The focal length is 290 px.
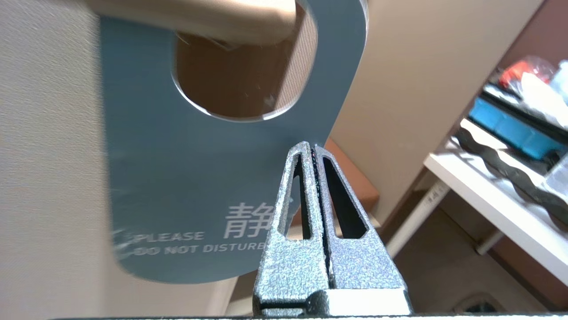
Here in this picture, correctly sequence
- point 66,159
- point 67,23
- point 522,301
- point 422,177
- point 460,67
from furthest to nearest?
1. point 522,301
2. point 422,177
3. point 460,67
4. point 66,159
5. point 67,23

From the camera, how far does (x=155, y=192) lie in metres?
0.118

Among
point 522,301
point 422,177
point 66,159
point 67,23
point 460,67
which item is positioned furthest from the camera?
point 522,301

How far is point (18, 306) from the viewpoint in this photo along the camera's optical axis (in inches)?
8.91

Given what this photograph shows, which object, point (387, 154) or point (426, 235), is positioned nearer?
point (387, 154)

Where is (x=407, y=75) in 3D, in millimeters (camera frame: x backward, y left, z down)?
(-848, -368, -268)

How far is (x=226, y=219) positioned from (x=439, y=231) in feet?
6.412

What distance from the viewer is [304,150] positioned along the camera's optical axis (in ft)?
0.383

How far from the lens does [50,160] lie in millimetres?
165

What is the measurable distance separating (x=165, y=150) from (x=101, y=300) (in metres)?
0.231

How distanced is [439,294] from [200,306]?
141.2 centimetres

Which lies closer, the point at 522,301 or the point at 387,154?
the point at 387,154

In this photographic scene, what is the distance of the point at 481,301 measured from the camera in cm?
100.3

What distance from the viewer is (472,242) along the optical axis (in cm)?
178.3

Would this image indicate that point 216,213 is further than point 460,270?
No

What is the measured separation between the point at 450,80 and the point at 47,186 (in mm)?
845

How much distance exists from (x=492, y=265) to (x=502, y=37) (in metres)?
1.534

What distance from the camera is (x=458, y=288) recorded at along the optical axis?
4.708ft

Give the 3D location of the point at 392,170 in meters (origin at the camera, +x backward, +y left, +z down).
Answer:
(-0.911, -0.346, 0.014)

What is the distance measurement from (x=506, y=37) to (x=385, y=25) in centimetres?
36.0

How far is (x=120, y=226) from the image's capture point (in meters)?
0.125

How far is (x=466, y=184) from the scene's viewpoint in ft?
2.324

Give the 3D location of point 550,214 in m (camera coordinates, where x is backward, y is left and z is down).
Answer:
(-0.651, -0.613, 0.112)
